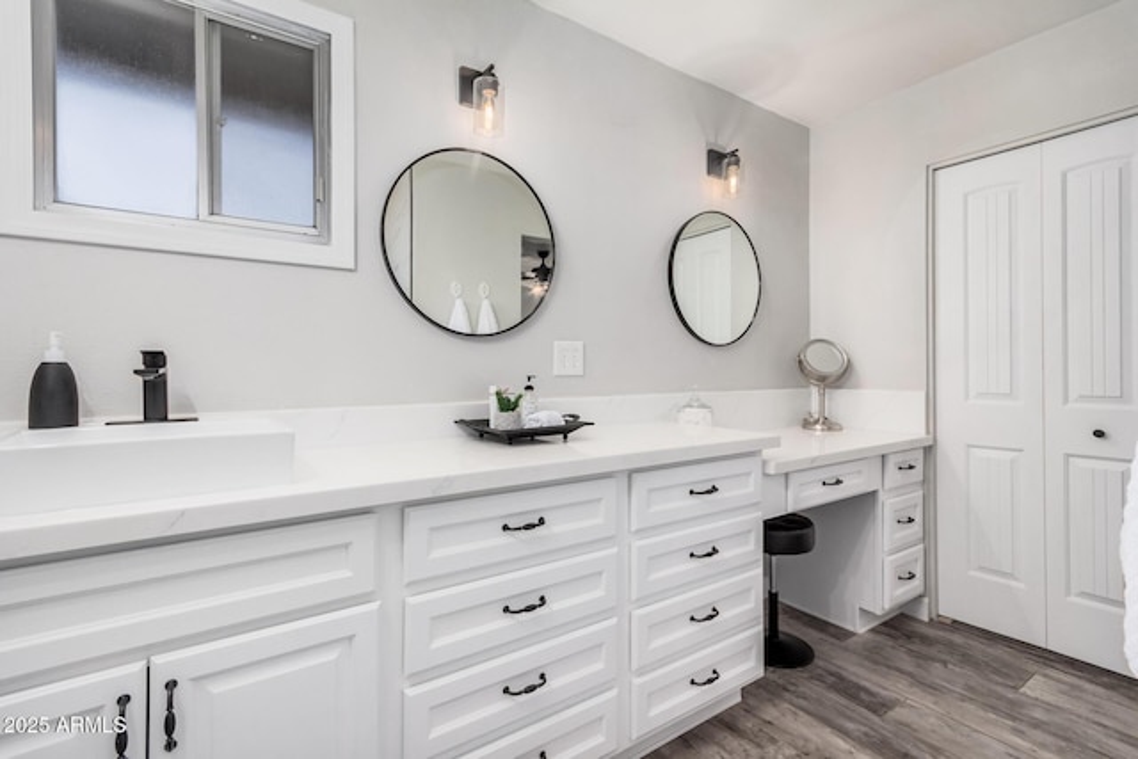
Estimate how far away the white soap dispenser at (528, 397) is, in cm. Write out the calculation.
Edges: (527, 374), (527, 419)
Actual size ≈ 14.4 cm
Size in pixels = 419 - 374 = 45 px
Focal length ≈ 540 px
Depth = focal length * actual size / size in pixels = 540 * 14.4 / 45 = 172.8 cm
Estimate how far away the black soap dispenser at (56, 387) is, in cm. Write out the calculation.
Edges: (53, 332), (53, 428)
Actual size ≈ 20.7 cm
Size in pixels = 428 - 332 = 96 px
Depth = focal length * actual size / size in pixels = 540 * 20.7 / 96 = 116.4 cm
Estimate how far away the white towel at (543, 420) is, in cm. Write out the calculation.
Edges: (522, 421), (564, 418)
Actual size ≈ 12.8 cm
Size in pixels = sqrt((564 - 522)^2 + (421 - 418)^2) = 42 px
Depth = focal length * actual size / size in pixels = 540 * 12.8 / 42 = 164.6 cm
